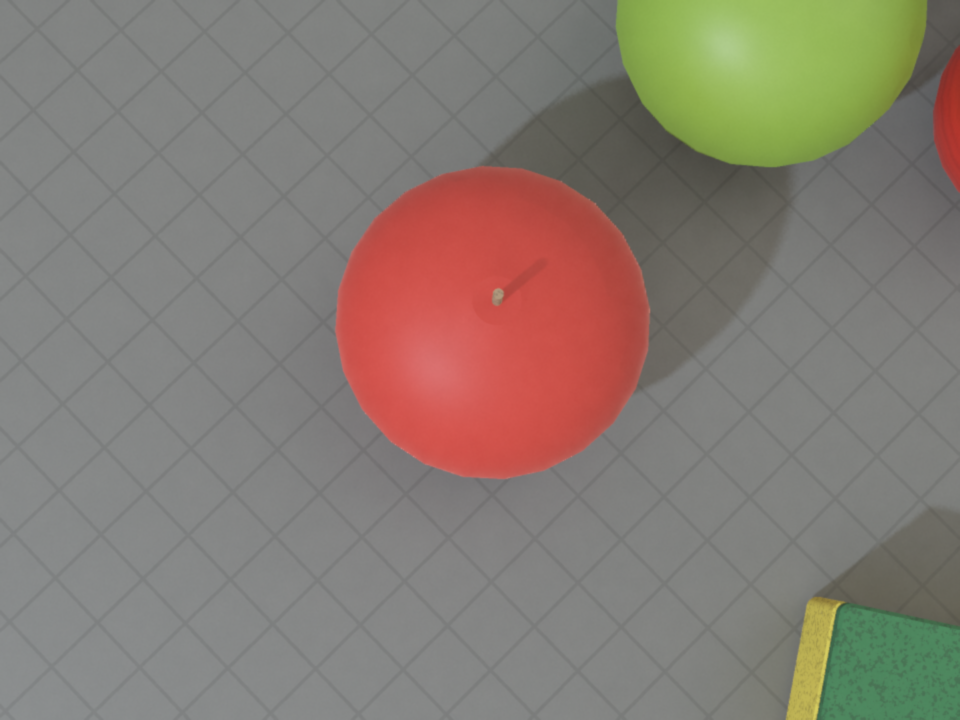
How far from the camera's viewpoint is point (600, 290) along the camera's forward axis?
35.4 cm

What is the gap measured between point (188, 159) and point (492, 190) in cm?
11.3

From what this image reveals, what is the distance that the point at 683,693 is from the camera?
0.41 metres

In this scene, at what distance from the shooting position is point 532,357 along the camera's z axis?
0.35 m

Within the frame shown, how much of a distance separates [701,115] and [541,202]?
5.3 cm

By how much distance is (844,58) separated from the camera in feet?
1.19

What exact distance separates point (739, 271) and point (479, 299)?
0.11 meters

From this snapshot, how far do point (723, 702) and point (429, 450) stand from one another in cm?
12.1

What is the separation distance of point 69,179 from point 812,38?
216 millimetres

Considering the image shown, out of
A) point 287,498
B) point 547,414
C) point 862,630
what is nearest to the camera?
point 547,414

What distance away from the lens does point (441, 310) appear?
0.35 m

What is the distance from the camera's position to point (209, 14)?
1.416 feet

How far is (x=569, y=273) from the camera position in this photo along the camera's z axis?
1.150 feet

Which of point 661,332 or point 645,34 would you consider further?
point 661,332

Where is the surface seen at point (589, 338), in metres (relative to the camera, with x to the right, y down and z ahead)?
(0.027, -0.005, 0.352)

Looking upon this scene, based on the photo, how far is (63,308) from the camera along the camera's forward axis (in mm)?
421

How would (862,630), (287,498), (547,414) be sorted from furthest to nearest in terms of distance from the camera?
(287,498) → (862,630) → (547,414)

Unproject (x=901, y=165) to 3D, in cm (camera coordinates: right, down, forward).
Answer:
(12.6, -5.8, 43.0)

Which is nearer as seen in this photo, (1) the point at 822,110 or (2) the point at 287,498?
(1) the point at 822,110

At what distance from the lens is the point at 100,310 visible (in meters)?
0.42

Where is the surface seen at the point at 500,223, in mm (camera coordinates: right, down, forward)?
(5, -33, 352)

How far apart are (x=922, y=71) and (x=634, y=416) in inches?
5.37
